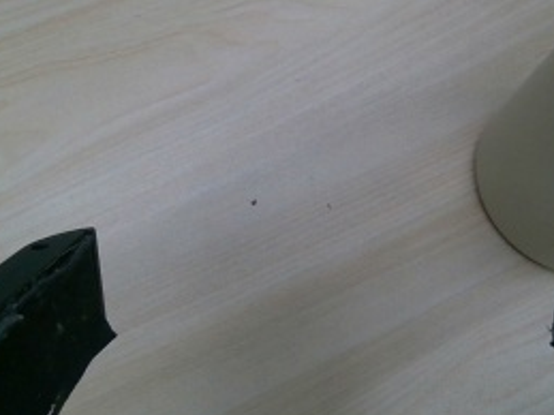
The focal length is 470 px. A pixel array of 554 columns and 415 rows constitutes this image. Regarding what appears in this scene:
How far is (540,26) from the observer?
0.207 metres

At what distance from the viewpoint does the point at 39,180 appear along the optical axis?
0.192 metres

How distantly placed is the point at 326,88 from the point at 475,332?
0.115 metres

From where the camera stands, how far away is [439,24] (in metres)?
0.209

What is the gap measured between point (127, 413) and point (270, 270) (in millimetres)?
72

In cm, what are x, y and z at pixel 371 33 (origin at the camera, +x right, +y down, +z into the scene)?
(4.2, -7.8, 20.8)

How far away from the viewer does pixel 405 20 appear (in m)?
0.210

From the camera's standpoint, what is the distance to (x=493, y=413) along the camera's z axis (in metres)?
0.160

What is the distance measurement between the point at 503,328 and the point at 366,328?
0.051 metres

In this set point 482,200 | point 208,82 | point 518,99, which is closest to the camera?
point 518,99

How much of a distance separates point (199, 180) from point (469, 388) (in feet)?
0.421

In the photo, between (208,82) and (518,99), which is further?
(208,82)

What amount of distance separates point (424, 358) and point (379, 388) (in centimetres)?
2.0

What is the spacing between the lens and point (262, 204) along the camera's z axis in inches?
7.32

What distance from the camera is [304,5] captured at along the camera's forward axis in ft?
0.701

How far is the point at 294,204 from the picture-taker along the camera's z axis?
0.185 metres

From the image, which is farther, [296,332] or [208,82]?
[208,82]

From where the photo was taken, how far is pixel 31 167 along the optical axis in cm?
19.4

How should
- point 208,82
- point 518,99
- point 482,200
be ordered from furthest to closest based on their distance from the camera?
point 208,82 > point 482,200 > point 518,99

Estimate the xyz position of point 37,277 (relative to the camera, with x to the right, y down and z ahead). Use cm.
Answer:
(-3.8, 1.1, 7.3)

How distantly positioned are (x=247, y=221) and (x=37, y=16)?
0.138 meters

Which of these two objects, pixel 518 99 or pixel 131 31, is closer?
pixel 518 99

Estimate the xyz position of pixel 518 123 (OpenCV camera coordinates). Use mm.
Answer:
(80, -28, 153)
